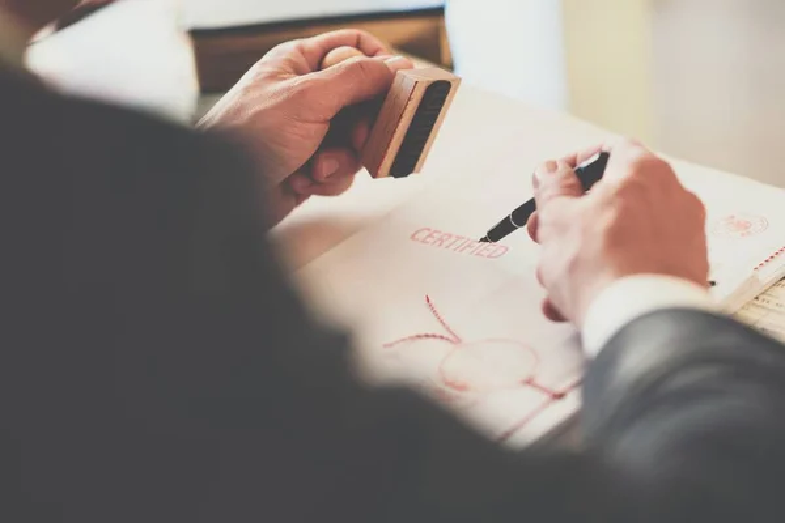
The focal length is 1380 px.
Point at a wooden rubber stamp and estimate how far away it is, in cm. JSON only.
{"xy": [404, 118], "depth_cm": 92.0}
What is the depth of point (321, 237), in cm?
96.2
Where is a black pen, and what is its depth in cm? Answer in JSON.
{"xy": [530, 205], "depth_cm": 87.9}
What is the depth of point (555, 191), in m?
0.813
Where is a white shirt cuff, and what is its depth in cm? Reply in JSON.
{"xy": [637, 305], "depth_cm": 70.2}
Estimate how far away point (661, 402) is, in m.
0.638
